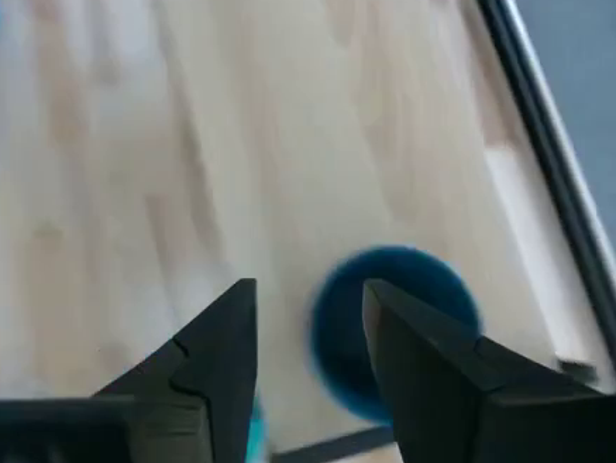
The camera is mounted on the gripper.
Is the pointing axis of your fingers within 5 centimetres of the dark blue cup seen at x=403, y=266? Nope.
What's the remaining forward stroke to the dark blue cup seen at x=403, y=266, in centimeters? Number only. 10.0
